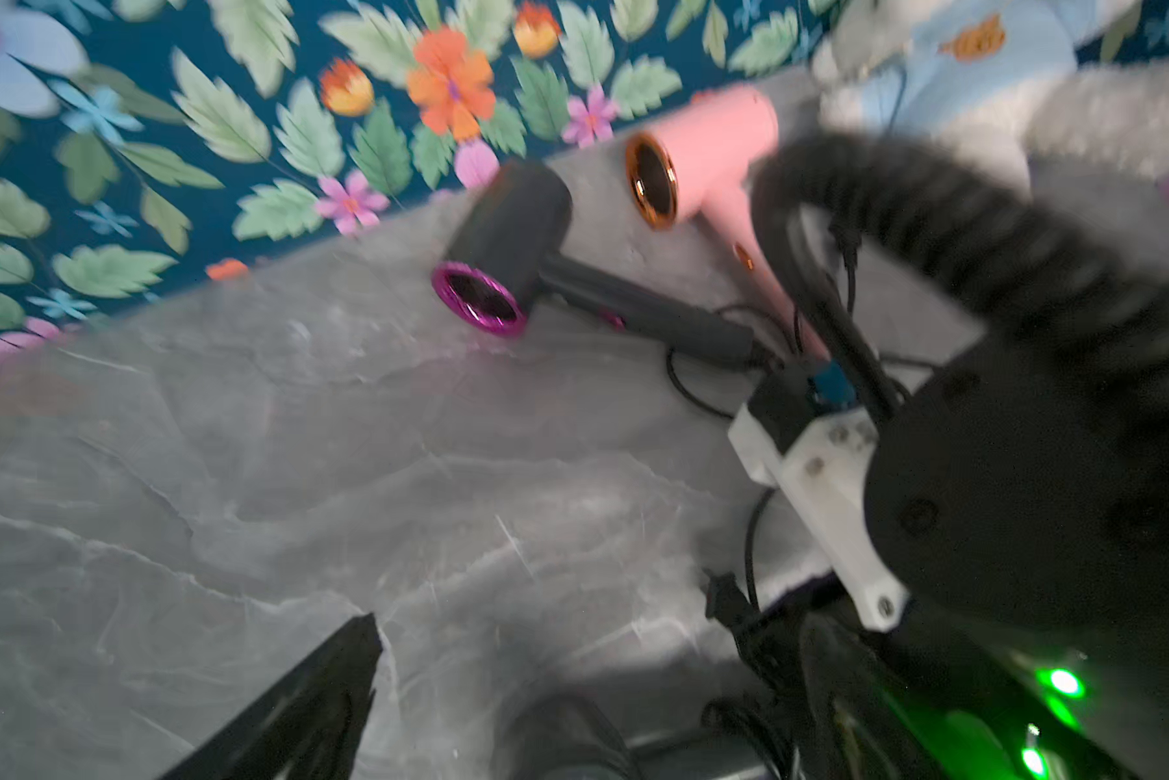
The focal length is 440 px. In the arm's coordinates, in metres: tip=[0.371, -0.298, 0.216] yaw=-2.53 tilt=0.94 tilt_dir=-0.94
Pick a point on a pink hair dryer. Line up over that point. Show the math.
Pink hair dryer: pixel (690, 158)
Spot straight below the gripper: (607, 631)
Error right in the image ~ 0.070 m
Error up in the image ~ 0.304 m
Image right, in the arm's axes = (cos(yaw), sin(yaw)) = (cos(-2.53), sin(-2.53)) = (-0.819, -0.574)
Image up, in the arm's axes = (-sin(yaw), cos(yaw)) = (0.574, -0.819)
Move = error right * image right + error up * image up = 0.070 * (-0.819, -0.574) + 0.304 * (0.574, -0.819) = (0.117, -0.289) m
Target = tip + move = (0.371, -0.298) + (0.117, -0.289) = (0.488, -0.587) m
Length of the move = sqrt(0.117**2 + (-0.289)**2) = 0.312 m
Already lined up (within 0.02 m)? 0.312 >= 0.02, so no
